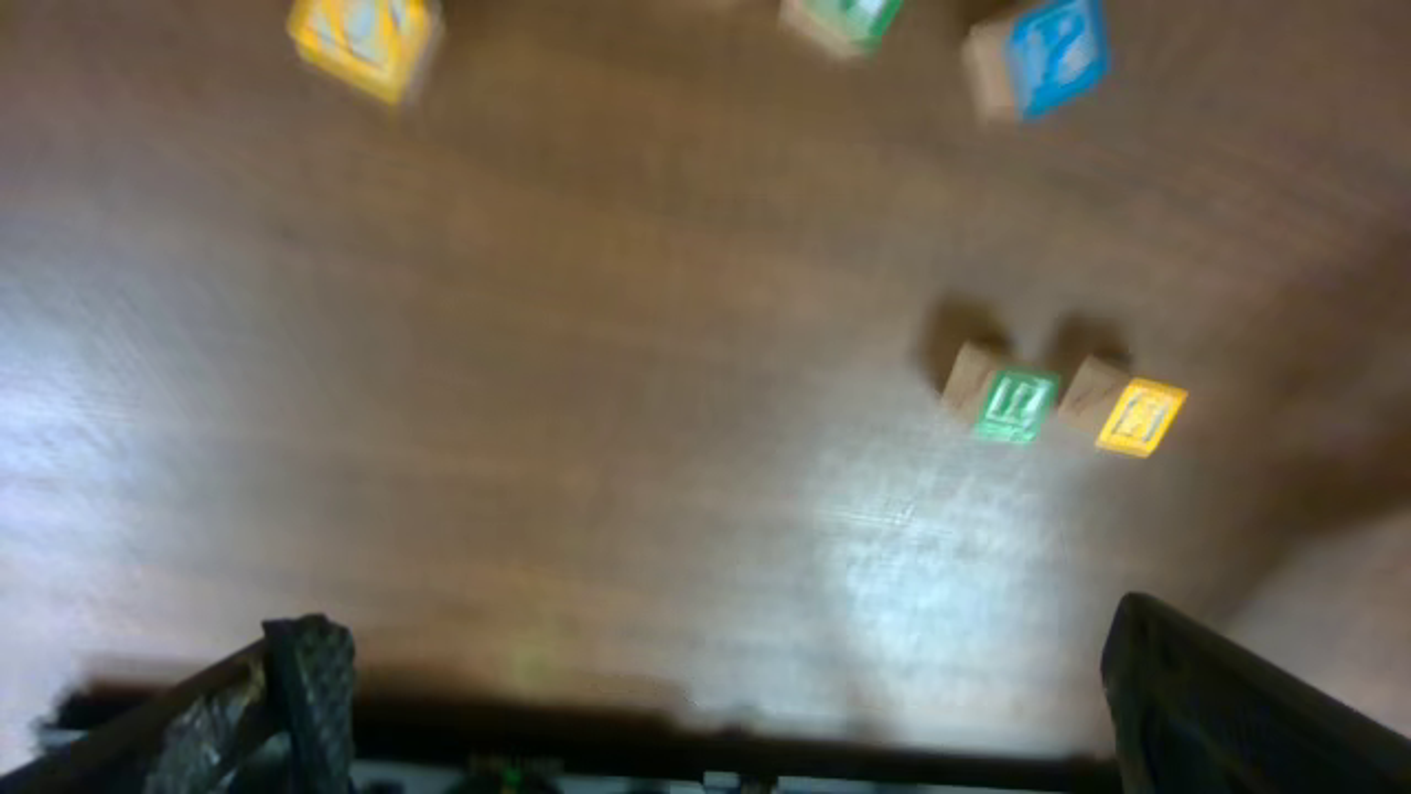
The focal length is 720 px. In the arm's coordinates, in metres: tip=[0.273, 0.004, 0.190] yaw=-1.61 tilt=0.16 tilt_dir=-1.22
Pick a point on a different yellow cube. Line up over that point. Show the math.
Different yellow cube: pixel (364, 40)
Spot straight below the gripper: (628, 287)
Gap right in the image ≈ -0.076 m
Gap up in the image ≈ 0.084 m
Image right, in the arm's axes = (cos(yaw), sin(yaw)) = (cos(-1.61), sin(-1.61)) = (-0.039, -0.999)
Image up, in the arm's axes = (-sin(yaw), cos(yaw)) = (0.999, -0.039)
Move = gap right × image right + gap up × image up = -0.076 × (-0.039, -0.999) + 0.084 × (0.999, -0.039) = (0.087, 0.073) m
New position = tip + move = (0.273, 0.004) + (0.087, 0.073) = (0.360, 0.077) m
Distance to move = √(0.087² + 0.073²) = 0.114 m
Lined up before the move (within 0.02 m)? 0.114 ≥ 0.02, so no
